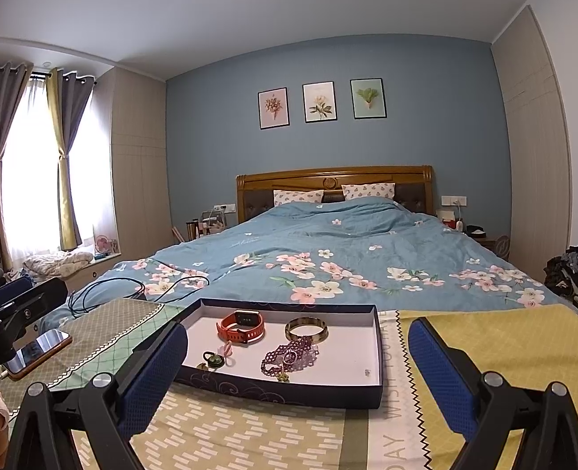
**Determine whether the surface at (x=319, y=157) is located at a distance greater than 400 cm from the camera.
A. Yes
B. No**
B. No

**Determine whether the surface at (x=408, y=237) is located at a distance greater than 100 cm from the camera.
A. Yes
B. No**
A. Yes

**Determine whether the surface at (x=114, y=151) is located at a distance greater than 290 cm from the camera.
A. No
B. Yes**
A. No

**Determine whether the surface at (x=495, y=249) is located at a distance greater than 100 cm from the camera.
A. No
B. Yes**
B. Yes

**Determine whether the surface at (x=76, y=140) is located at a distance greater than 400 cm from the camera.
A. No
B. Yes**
A. No

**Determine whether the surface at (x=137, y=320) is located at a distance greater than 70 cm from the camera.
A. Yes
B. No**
B. No

